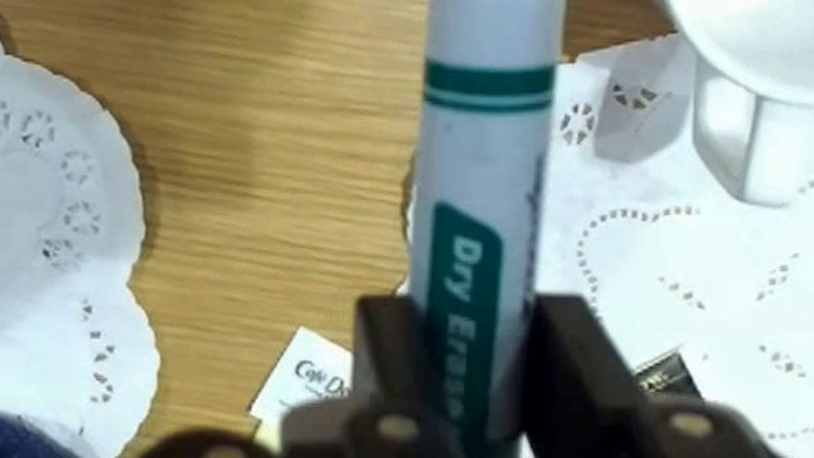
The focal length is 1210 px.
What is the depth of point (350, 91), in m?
0.392
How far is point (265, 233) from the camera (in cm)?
40.9
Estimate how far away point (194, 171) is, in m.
0.403
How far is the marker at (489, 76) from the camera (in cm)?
15.2
